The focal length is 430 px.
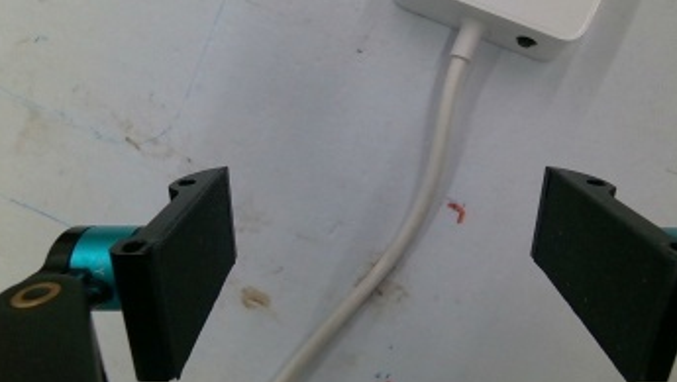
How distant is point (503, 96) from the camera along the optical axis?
20.4 cm

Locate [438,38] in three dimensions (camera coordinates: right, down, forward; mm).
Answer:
(49, -75, 207)

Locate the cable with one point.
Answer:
(403, 238)

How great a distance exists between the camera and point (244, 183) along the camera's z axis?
221 millimetres

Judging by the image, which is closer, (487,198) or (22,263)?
(487,198)

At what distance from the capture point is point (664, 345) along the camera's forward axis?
0.229ft

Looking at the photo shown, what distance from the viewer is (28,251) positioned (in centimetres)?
23.8

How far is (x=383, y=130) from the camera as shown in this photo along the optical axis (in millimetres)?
211

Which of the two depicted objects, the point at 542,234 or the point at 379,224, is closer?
the point at 542,234

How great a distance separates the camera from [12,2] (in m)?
0.234

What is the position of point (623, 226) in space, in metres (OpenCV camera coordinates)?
(0.053, 0.007, 0.077)

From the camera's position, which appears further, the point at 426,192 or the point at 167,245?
the point at 426,192

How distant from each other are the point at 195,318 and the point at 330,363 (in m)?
0.149

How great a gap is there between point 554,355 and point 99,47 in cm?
28.2

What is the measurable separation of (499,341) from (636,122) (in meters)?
0.124

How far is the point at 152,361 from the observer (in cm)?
7.6

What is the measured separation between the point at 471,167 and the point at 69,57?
0.220 metres

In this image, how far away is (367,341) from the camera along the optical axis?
0.708 ft
